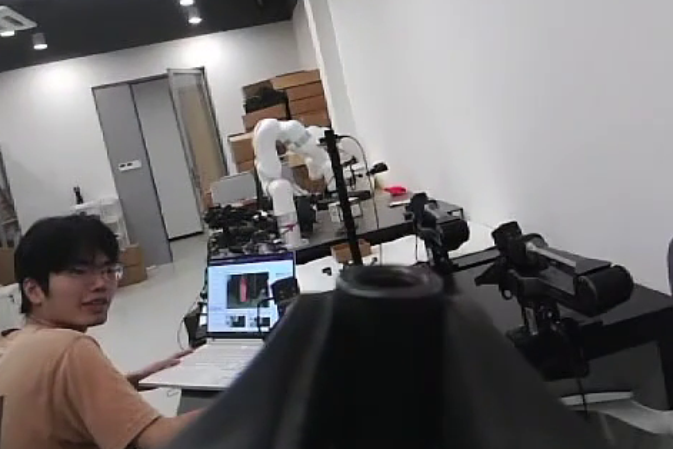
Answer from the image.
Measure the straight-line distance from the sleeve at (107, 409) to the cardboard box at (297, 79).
approximately 487 cm
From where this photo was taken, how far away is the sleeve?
approximately 142 cm
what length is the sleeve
approximately 23 cm
